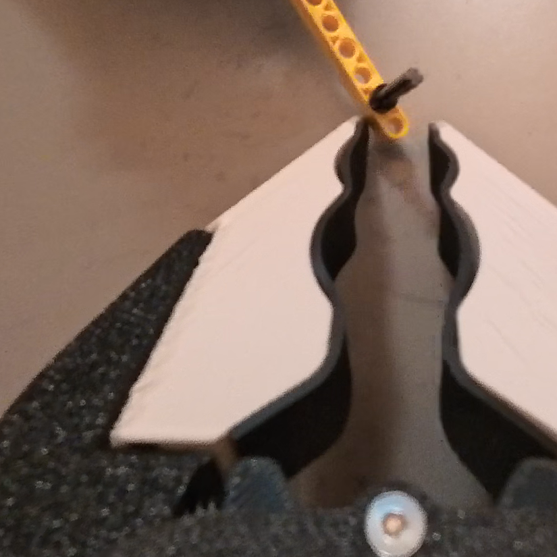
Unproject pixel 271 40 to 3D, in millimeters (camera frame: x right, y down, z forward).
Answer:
(-2, -78, 172)

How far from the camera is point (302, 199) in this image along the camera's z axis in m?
0.104

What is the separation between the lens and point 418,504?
0.060 metres

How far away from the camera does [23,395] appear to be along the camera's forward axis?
0.268 ft

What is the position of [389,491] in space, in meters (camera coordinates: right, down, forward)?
(0.030, 0.053, 0.147)

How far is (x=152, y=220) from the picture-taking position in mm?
182

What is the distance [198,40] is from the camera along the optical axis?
0.182 meters

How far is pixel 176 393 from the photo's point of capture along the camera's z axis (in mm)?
77

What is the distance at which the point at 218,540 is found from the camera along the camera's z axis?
0.192 feet

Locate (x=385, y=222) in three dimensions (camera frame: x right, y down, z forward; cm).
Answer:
(3.1, -1.6, 15.3)

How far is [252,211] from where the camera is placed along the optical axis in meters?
0.103

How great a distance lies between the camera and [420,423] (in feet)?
0.477
